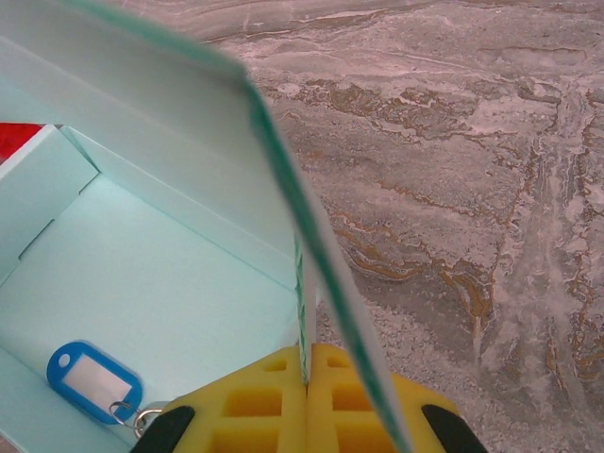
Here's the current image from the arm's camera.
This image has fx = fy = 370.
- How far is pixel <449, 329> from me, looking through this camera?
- Approx. 177 mm
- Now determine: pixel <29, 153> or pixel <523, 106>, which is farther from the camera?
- Pixel <523, 106>
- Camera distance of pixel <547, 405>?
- Approx. 157 mm
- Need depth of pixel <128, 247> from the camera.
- Approx. 199 mm
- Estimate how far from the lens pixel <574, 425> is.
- Approx. 153 mm
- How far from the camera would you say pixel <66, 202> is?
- Approx. 203 mm
